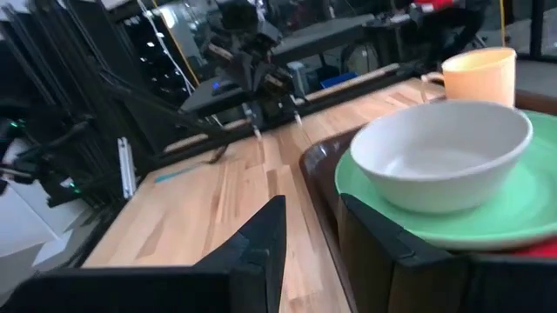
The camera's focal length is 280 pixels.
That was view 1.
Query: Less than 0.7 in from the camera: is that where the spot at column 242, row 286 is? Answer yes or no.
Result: No.
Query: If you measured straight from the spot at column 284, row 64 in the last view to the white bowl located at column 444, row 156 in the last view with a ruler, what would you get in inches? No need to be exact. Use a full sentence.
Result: The Euclidean distance from the spot at column 284, row 64 in the last view to the white bowl located at column 444, row 156 in the last view measures 31 in.
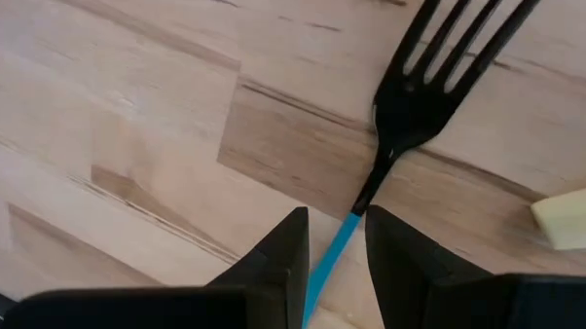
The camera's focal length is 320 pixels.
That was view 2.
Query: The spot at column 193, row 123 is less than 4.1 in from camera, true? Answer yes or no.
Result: No.
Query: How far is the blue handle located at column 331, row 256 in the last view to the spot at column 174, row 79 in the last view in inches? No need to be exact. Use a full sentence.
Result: The spot at column 174, row 79 in the last view lies at a distance from the blue handle located at column 331, row 256 in the last view of about 4 in.
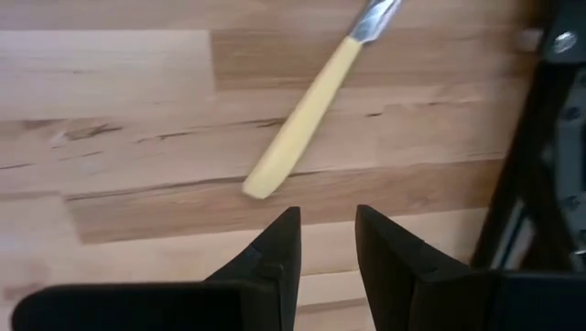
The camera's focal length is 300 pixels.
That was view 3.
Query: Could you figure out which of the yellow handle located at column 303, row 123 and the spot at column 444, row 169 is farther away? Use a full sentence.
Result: Comparing the yellow handle located at column 303, row 123 with the spot at column 444, row 169, the object at greater depth is the spot at column 444, row 169.
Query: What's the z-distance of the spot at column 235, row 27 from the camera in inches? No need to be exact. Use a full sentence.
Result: The camera is separated from the spot at column 235, row 27 by 6 in.
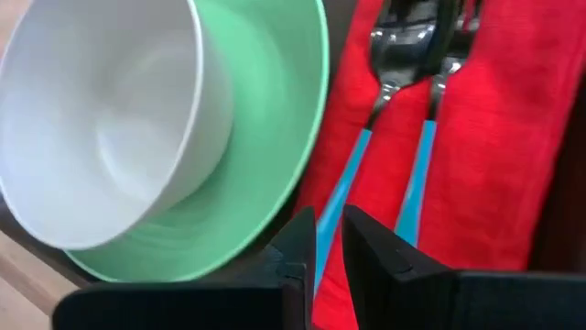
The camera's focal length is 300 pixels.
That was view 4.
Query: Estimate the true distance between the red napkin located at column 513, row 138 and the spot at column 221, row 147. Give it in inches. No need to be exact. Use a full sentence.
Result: The direct distance between the red napkin located at column 513, row 138 and the spot at column 221, row 147 works out to 6 in.
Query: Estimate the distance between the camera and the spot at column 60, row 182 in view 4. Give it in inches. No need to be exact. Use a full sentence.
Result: The spot at column 60, row 182 in view 4 has a depth from the camera of 8 in.
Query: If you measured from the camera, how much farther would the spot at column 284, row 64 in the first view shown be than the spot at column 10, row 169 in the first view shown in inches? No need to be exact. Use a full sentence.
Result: The depth gap between the spot at column 10, row 169 in the first view shown and the farther spot at column 284, row 64 in the first view shown is 16 in.
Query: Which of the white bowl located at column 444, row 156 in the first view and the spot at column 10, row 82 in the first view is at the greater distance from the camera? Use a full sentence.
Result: Of the white bowl located at column 444, row 156 in the first view and the spot at column 10, row 82 in the first view, the one sitting further away is the spot at column 10, row 82 in the first view.
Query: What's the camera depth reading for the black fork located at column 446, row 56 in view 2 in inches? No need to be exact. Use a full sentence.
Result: The distance between the camera and the black fork located at column 446, row 56 in view 2 comes out to 4 in.
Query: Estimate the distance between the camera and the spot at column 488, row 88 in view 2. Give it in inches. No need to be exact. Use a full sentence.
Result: The spot at column 488, row 88 in view 2 sits 4 in from the camera.
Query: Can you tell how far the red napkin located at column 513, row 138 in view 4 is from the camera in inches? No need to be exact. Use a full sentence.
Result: The red napkin located at column 513, row 138 in view 4 appears at a camera distance of 6 in.
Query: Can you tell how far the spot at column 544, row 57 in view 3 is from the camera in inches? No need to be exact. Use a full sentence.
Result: From the lens, the spot at column 544, row 57 in view 3 is about 6 in away.
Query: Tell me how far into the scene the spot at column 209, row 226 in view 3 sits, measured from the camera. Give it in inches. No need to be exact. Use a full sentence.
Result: The range from the camera to the spot at column 209, row 226 in view 3 is 8 in.
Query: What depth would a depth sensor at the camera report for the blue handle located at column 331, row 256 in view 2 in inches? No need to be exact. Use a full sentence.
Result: Measured from the camera, the blue handle located at column 331, row 256 in view 2 is 5 in away.
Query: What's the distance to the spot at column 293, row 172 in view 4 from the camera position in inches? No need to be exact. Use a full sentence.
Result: The spot at column 293, row 172 in view 4 appears at a camera distance of 6 in.
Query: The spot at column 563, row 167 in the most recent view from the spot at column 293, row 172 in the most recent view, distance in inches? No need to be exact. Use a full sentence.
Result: The direct distance between the spot at column 563, row 167 in the most recent view and the spot at column 293, row 172 in the most recent view works out to 5 in.
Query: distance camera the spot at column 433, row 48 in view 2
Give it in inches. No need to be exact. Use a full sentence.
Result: The spot at column 433, row 48 in view 2 has a depth from the camera of 4 in.
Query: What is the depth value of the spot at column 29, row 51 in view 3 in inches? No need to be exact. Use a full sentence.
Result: The picture puts the spot at column 29, row 51 in view 3 at a depth of 6 in.
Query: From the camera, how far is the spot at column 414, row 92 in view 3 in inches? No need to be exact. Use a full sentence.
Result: Relative to the camera, the spot at column 414, row 92 in view 3 sits at a depth of 7 in.
